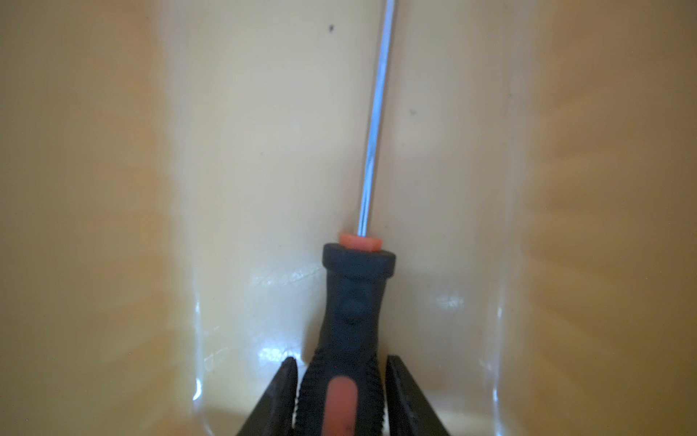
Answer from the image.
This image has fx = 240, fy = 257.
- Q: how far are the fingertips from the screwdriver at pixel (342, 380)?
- The straight-line distance between the gripper tips and the screwdriver at pixel (342, 380) is 14 millimetres.
